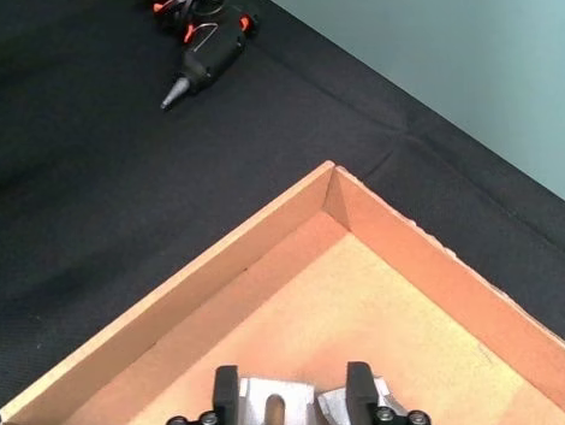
Operator: How far away does the point at (x=171, y=131) sit from the point where this was shot (mm)?
Robot: The camera depth at the point at (x=171, y=131) is 321 millimetres.
Operator: How far back from the lens is the point at (x=195, y=241) (mm)?
Robot: From the viewpoint of this photo, the point at (x=195, y=241) is 276 millimetres away.
Operator: Say which is more distant from the camera: the point at (x=35, y=151) or the point at (x=281, y=318).
Robot: Of the point at (x=35, y=151) and the point at (x=281, y=318), the camera is farther from the point at (x=35, y=151).
Operator: How far does the camera sit from the point at (x=229, y=42) (mm)?
Robot: From where the picture was taken, the point at (x=229, y=42) is about 354 millimetres away.
Operator: Of the point at (x=4, y=275) and the point at (x=492, y=234), which is a longer way from the camera?
Robot: Of the two, the point at (x=4, y=275) and the point at (x=492, y=234), the farther is the point at (x=492, y=234).
Operator: How far would I have to move to get from the point at (x=4, y=275) to the point at (x=195, y=241) in a straight line (mm)?
Robot: Measured point to point, the point at (x=4, y=275) and the point at (x=195, y=241) are 105 millimetres apart.
